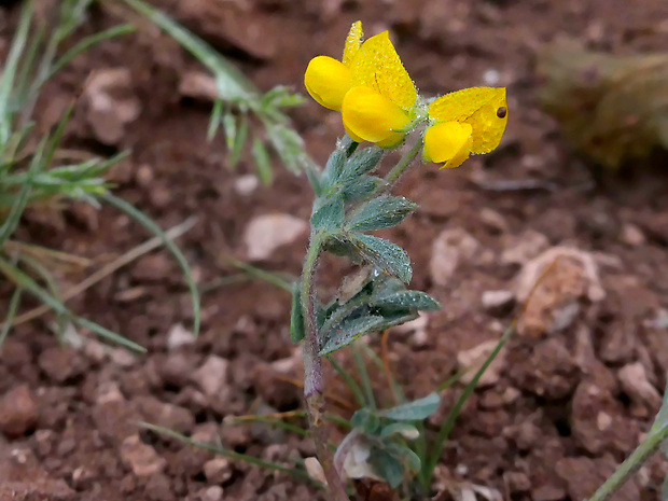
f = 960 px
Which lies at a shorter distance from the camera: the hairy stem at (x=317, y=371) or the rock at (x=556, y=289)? hairy stem
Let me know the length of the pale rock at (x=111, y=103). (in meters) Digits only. 0.019
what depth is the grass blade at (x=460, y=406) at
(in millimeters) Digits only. 168
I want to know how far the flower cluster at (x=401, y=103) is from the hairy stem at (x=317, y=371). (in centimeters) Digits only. 4.2
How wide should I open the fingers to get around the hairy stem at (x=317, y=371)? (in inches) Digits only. 0.1
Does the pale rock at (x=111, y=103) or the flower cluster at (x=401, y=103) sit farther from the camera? pale rock
